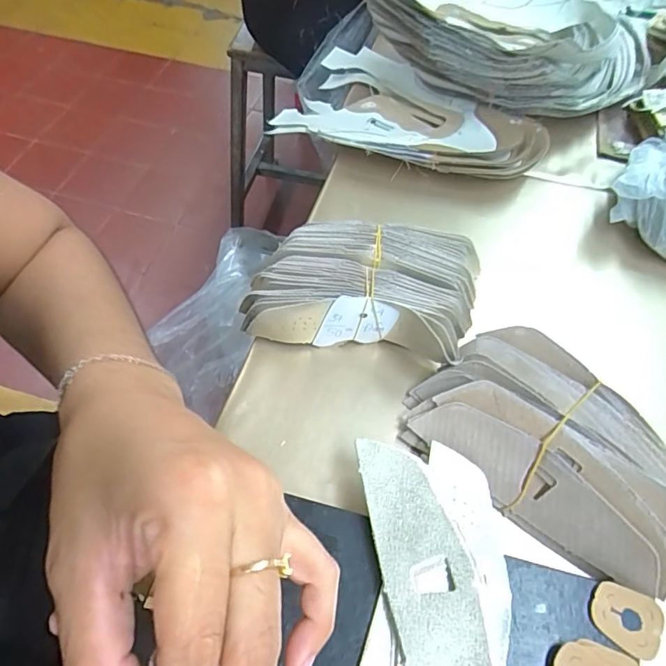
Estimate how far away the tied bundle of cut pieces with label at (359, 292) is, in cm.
40.5
